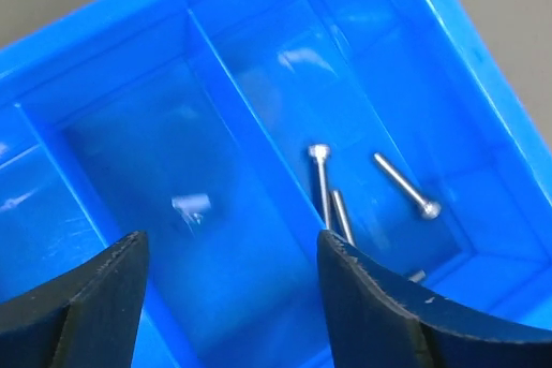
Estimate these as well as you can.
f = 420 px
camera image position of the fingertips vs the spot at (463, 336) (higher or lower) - Higher
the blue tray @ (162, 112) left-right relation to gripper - Left
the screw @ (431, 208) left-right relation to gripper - Right
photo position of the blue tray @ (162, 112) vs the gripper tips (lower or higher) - Higher
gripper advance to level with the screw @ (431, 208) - 2.4 inches
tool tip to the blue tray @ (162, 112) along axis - 4.0 inches
